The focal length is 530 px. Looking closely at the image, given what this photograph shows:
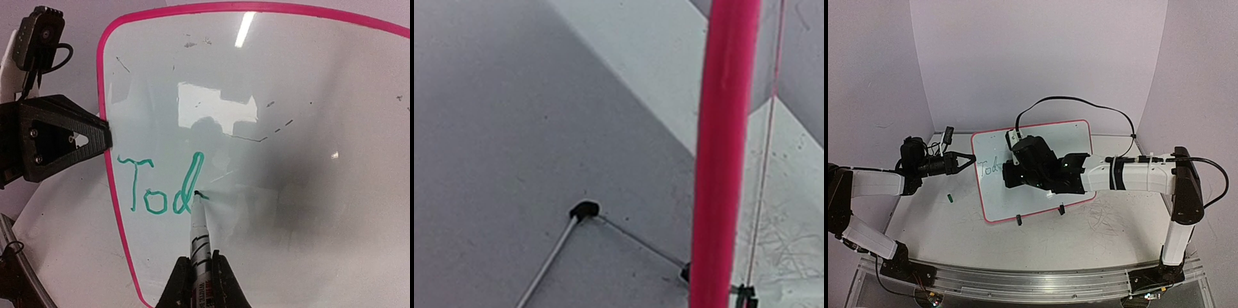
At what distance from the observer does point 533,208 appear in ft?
1.30

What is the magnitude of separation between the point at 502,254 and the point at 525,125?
131 millimetres

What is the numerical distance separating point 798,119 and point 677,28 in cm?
25.3

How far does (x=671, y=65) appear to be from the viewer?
0.67 metres

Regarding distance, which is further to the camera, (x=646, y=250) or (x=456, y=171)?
(x=646, y=250)

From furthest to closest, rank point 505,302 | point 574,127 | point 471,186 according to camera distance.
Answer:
point 574,127, point 471,186, point 505,302

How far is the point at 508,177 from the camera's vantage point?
40.0 centimetres

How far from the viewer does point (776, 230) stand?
22.25 inches

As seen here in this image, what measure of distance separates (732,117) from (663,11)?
73.7 centimetres

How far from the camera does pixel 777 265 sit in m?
0.52

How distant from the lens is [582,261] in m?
0.39

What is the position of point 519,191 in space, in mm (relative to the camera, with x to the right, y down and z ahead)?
(-75, 28, 398)

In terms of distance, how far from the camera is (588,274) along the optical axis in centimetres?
38.4

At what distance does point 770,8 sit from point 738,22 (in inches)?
32.38

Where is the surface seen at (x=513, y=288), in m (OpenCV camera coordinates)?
(-0.071, 0.088, 0.340)

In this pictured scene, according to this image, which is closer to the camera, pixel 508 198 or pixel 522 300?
pixel 522 300

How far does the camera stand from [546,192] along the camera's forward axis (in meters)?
0.41

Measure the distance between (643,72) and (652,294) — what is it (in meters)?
0.30

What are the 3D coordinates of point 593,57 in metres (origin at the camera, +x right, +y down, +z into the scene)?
(-0.029, -0.106, 0.579)

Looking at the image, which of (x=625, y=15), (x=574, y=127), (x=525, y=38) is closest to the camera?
(x=574, y=127)

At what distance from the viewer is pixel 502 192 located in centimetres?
38.8

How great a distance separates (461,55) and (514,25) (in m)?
0.09

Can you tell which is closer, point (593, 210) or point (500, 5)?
point (593, 210)
